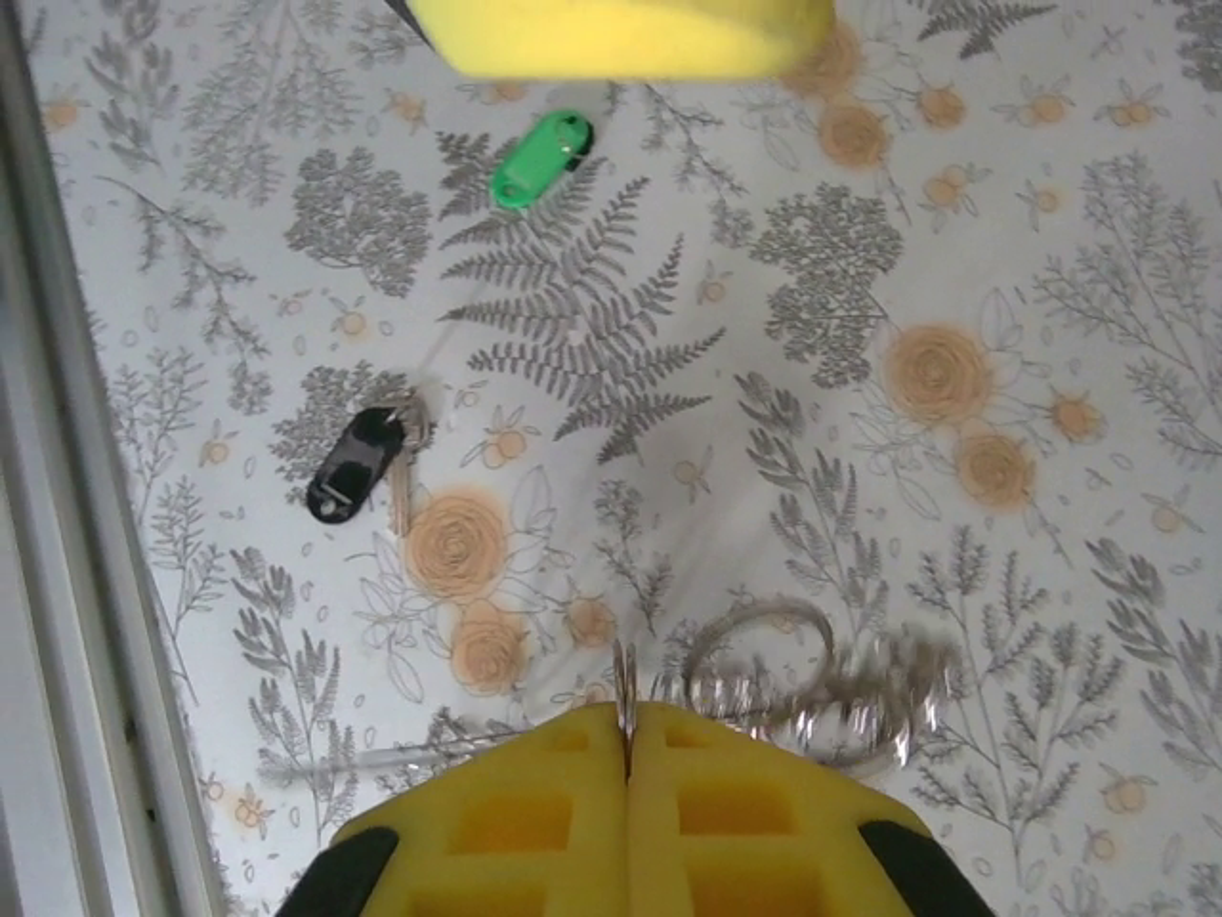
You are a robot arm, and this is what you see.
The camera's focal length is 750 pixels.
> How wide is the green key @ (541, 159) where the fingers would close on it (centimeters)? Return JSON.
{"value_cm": 2.2}
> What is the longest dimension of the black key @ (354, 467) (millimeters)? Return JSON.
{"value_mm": 52}
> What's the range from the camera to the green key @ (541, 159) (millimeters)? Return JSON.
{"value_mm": 301}
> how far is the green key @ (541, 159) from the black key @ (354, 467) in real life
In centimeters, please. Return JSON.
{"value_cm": 14.3}
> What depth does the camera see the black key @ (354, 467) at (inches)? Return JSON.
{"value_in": 11.1}
